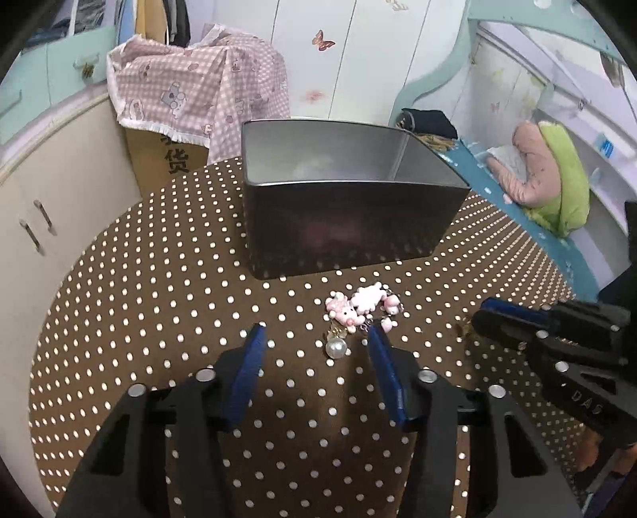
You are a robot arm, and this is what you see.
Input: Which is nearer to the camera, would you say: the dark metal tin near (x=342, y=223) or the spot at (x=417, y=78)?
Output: The dark metal tin near (x=342, y=223).
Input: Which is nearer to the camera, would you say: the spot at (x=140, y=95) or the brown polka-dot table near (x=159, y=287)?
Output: The brown polka-dot table near (x=159, y=287).
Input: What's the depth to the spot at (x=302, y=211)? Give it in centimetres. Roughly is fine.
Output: 12 centimetres.
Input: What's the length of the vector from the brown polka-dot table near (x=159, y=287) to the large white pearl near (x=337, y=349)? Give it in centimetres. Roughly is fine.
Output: 12 centimetres.
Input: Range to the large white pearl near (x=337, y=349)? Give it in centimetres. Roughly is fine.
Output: 12 centimetres.
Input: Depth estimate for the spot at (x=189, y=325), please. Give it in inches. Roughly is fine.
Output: 5 inches.
